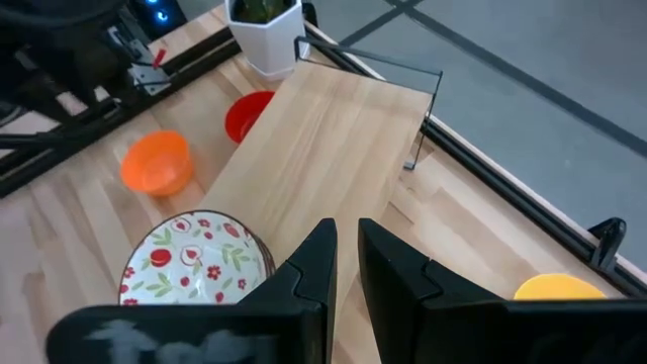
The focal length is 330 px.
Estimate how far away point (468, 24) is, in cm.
189.6
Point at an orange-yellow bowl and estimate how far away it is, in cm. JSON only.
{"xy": [156, 165], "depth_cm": 59.0}
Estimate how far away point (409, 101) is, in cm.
41.5
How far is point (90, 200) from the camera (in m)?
0.577
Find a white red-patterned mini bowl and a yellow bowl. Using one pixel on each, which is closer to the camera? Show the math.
White red-patterned mini bowl: pixel (220, 259), depth ~ 26.3 cm
Yellow bowl: pixel (556, 286), depth ~ 38.8 cm
Comparison: 26.3 < 38.8
Answer: white red-patterned mini bowl
